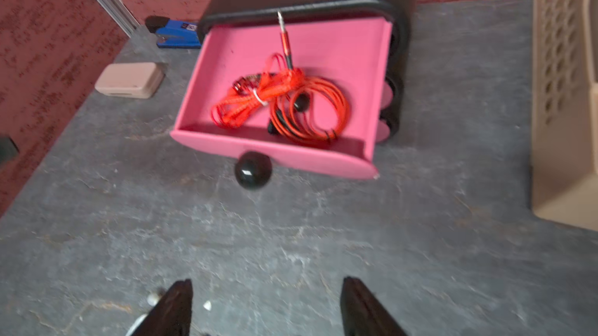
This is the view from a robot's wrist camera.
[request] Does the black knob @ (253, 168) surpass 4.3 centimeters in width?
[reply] no
